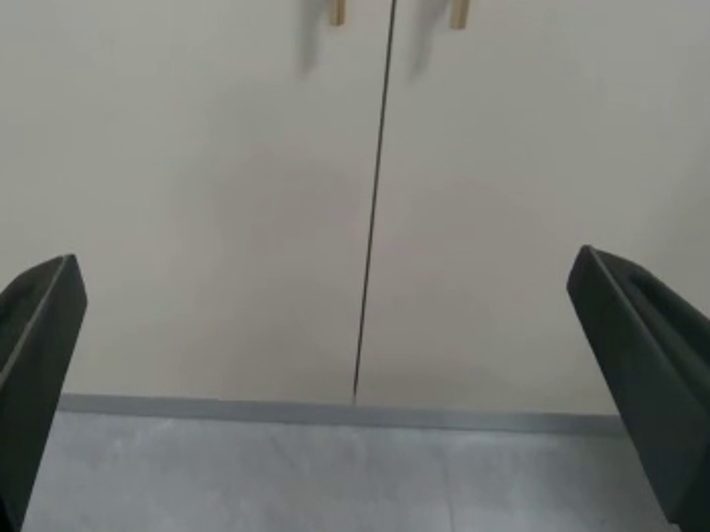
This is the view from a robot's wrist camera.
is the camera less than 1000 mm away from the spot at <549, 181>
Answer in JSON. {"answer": true}
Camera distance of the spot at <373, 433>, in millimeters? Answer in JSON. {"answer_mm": 838}
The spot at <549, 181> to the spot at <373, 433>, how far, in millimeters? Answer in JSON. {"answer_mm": 405}
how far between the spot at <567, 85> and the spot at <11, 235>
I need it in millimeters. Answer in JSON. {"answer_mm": 512}
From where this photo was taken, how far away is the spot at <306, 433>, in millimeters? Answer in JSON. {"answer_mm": 827}
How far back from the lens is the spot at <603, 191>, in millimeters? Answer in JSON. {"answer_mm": 600}
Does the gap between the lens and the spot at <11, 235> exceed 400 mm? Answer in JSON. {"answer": true}
